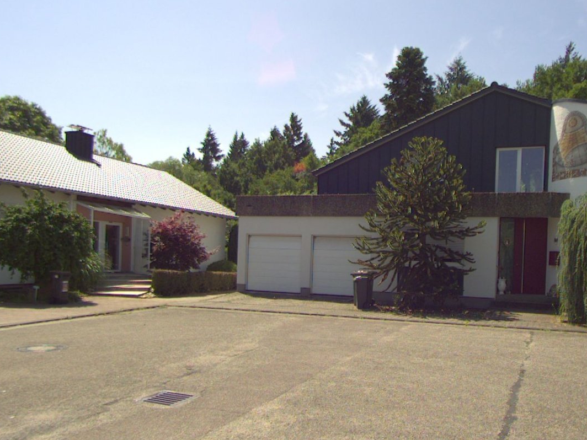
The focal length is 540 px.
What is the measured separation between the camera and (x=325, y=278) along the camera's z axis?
64.6ft

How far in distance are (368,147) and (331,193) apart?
8.71ft

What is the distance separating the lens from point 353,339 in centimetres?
965

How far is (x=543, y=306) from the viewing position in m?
15.4

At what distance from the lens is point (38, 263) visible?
51.5 ft

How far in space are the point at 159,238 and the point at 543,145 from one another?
14.5 m

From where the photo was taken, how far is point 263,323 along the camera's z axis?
1150 centimetres

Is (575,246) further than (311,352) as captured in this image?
Yes

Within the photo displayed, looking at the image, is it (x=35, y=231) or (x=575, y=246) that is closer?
(x=575, y=246)

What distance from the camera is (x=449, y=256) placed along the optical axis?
17892mm

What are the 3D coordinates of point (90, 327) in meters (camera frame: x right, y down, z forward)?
(-3.76, 1.92, 10.17)

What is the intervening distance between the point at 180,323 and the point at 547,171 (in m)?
13.2

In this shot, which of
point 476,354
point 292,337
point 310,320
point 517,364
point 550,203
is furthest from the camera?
point 550,203

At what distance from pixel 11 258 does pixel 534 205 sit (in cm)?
1558

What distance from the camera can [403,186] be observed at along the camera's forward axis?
53.6 ft

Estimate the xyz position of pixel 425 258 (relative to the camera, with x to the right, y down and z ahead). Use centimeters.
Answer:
(407, 114, 1656)

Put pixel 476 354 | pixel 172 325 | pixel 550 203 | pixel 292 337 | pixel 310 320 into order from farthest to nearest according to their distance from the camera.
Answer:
1. pixel 550 203
2. pixel 310 320
3. pixel 172 325
4. pixel 292 337
5. pixel 476 354

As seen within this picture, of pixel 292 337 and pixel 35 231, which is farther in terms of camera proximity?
pixel 35 231

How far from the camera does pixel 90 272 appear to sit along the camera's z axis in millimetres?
19371

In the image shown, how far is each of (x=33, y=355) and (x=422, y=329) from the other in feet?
23.5

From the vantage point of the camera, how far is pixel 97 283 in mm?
19661

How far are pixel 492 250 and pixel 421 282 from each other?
2882 millimetres

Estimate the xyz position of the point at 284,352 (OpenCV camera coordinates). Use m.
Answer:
(-0.13, 1.94, 8.22)
